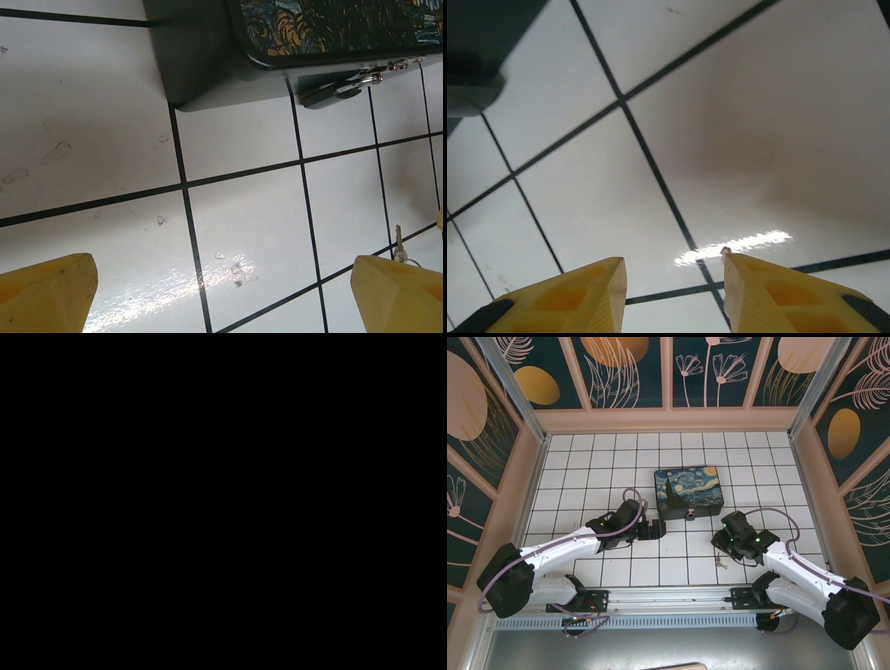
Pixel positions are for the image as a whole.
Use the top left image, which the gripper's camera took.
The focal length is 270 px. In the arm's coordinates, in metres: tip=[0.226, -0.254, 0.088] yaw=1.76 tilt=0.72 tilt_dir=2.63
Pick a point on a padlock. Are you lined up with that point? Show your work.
Padlock: at (340, 88)
Where the gripper would land if it went straight down: (157, 233)
Gap right in the picture ≈ 0.111 m
Gap up in the picture ≈ 0.094 m
Picture right, in the arm's axes = (cos(yaw), sin(yaw)) = (cos(1.76), sin(1.76)) = (-0.188, 0.982)
Picture up, in the arm's axes = (-sin(yaw), cos(yaw)) = (-0.982, -0.188)
Move = gap right · picture right + gap up · picture up = 0.111 · (-0.188, 0.982) + 0.094 · (-0.982, -0.188) = (-0.113, 0.091) m
New position = tip + move = (0.226, -0.254) + (-0.113, 0.091) = (0.113, -0.163) m
Distance to move = √((-0.113)² + 0.091²) = 0.145 m
Lined up (within 0.02 m)? 0.145 ≥ 0.02, so no
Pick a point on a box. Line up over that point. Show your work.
Box: at (200, 62)
Where the gripper would land if it went straight down: (157, 233)
Gap right in the picture ≈ 0.001 m
Gap up in the picture ≈ 0.081 m
Picture right, in the arm's axes = (cos(yaw), sin(yaw)) = (cos(1.76), sin(1.76)) = (-0.188, 0.982)
Picture up, in the arm's axes = (-sin(yaw), cos(yaw)) = (-0.982, -0.188)
Move = gap right · picture right + gap up · picture up = 0.001 · (-0.188, 0.982) + 0.081 · (-0.982, -0.188) = (-0.080, -0.014) m
New position = tip + move = (0.226, -0.254) + (-0.080, -0.014) = (0.146, -0.268) m
Distance to move = √((-0.080)² + (-0.014)²) = 0.081 m
Lined up before moving (within 0.02 m)? 0.081 ≥ 0.02, so no
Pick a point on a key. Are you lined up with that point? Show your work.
Key: at (399, 243)
Where the gripper would land if it went straight down: (157, 233)
Gap right in the picture ≈ 0.242 m
Gap up in the picture ≈ -0.027 m
Picture right, in the arm's axes = (cos(yaw), sin(yaw)) = (cos(1.76), sin(1.76)) = (-0.188, 0.982)
Picture up, in the arm's axes = (-sin(yaw), cos(yaw)) = (-0.982, -0.188)
Move = gap right · picture right + gap up · picture up = 0.242 · (-0.188, 0.982) + (-0.027) · (-0.982, -0.188) = (-0.019, 0.243) m
New position = tip + move = (0.226, -0.254) + (-0.019, 0.243) = (0.207, -0.011) m
Distance to move = √((-0.019)² + 0.243²) = 0.244 m
Lined up (within 0.02 m)? 0.244 ≥ 0.02, so no
